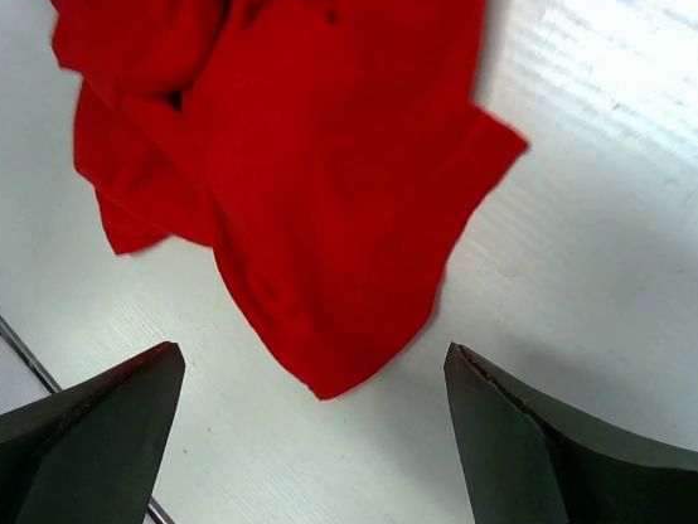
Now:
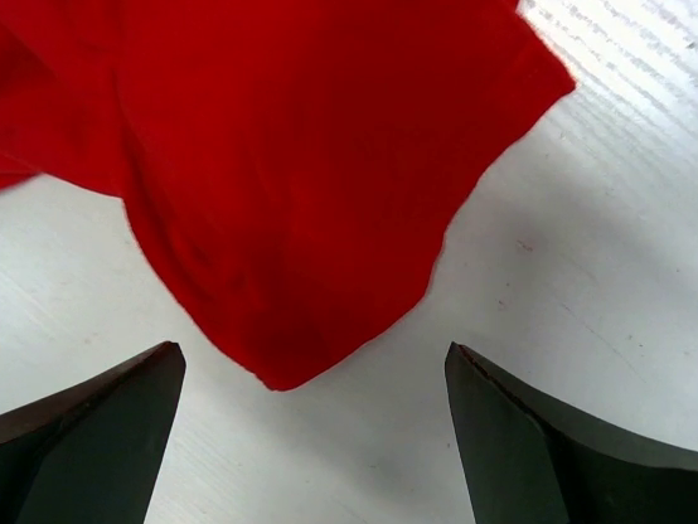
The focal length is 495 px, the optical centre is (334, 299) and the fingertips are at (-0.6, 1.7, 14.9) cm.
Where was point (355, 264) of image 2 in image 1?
[377, 293]
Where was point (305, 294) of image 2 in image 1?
[343, 318]
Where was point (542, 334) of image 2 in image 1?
[535, 349]
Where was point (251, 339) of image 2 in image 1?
[305, 357]
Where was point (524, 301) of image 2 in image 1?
[516, 320]
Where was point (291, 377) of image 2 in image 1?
[334, 388]
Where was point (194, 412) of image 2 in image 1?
[266, 423]
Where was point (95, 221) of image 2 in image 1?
[203, 268]
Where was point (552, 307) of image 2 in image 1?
[540, 326]
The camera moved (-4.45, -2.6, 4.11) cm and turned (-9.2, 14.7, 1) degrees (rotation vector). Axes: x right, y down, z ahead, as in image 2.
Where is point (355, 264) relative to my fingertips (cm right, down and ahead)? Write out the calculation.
Same point in image 1: (377, 293)
Lens distortion: small
Corrected for the turn = (377, 293) rotated by (9.2, -14.7, -1) degrees = (248, 212)
Shift in x = 248 - 355 = -107 px
Pixels from centre = 248 - 334 = -86 px
Depth = (focal length · move right - pixels from centre · move ahead) / shift = (495 · (-4.45) - (-86) · 4.11) / (-107) = (-2202.75 - (-353.46)) / (-107) = -1849.29 / (-107) = 17.3 cm
Right of the camera = (x - centre x) · depth / focal length = (355 - 334) · 17.3 / 495 = 0.7 cm
Down from the camera = (y - centre y) · depth / focal length = (264 - 299) · 17.3 / 495 = -1.2 cm
Offset = (right, down, depth) - fingertips = (0.7, -1.2, 17.3) - (-0.6, 1.7, 14.9) = (1.3, -2.9, 2.4) cm
Would closing now pinch that exact spot? no
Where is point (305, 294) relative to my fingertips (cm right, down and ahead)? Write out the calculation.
Same point in image 1: (343, 318)
Lens distortion: small
Corrected for the turn = (343, 318) rotated by (9.2, -14.7, -1) degrees = (213, 238)
Shift in x = 213 - 305 = -92 px
Pixels from centre = 213 - 334 = -121 px
Depth = (focal length · move right - pixels from centre · move ahead) / shift = (495 · (-4.45) - (-121) · 4.11) / (-92) = (-2202.75 - (-497.31)) / (-92) = -1705.44 / (-92) = 18.5 cm
Right of the camera = (x - centre x) · depth / focal length = (305 - 334) · 18.5 / 495 = -1.1 cm
Down from the camera = (y - centre y) · depth / focal length = (294 - 299) · 18.5 / 495 = -0.2 cm
Offset = (right, down, depth) - fingertips = (-1.1, -0.2, 18.5) - (-0.6, 1.7, 14.9) = (-0.5, -1.9, 3.6) cm
Would closing now pinch that exact spot? no
